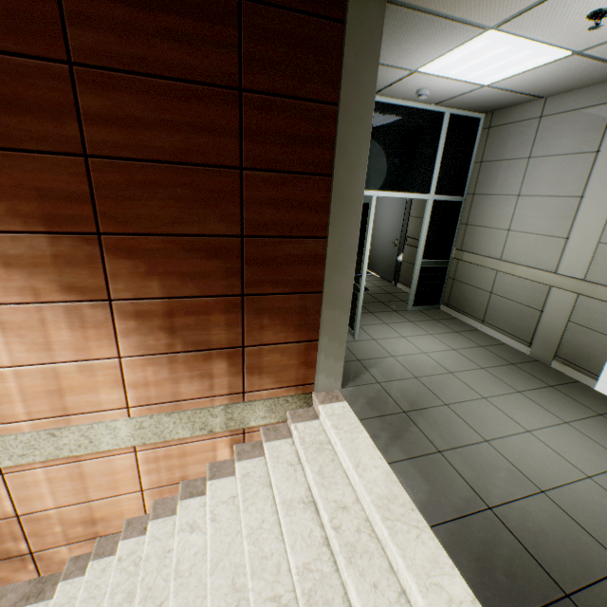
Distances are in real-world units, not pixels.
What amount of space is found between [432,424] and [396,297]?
3.90m

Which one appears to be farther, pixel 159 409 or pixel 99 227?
pixel 159 409

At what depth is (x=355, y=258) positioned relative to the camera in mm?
2777

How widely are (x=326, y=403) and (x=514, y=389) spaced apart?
2216 mm

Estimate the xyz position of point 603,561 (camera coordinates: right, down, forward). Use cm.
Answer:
(179, 154, 181)

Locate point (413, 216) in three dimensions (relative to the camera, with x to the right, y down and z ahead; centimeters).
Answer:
(238, -187, 654)

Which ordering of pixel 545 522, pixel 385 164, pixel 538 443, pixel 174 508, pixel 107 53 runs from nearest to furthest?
pixel 107 53
pixel 545 522
pixel 538 443
pixel 174 508
pixel 385 164

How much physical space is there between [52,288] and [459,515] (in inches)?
127

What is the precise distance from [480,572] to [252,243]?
8.48ft

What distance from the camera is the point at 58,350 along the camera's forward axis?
7.68 feet

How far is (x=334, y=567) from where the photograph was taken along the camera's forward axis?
200 cm

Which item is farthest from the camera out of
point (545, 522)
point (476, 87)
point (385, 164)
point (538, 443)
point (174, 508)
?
point (385, 164)

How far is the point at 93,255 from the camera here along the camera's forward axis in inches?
86.3

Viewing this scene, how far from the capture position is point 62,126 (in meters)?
1.90

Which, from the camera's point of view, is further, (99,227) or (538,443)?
(538,443)

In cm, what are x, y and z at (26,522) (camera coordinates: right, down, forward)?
(-252, 199, 276)

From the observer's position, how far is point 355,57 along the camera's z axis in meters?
2.22

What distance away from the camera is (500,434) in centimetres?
276

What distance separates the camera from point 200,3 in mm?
1893

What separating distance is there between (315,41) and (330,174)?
34.3 inches

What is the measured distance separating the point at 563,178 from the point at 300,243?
3.62 meters

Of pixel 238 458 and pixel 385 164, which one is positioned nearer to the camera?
pixel 238 458

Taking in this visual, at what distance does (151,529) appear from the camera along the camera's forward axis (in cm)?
281
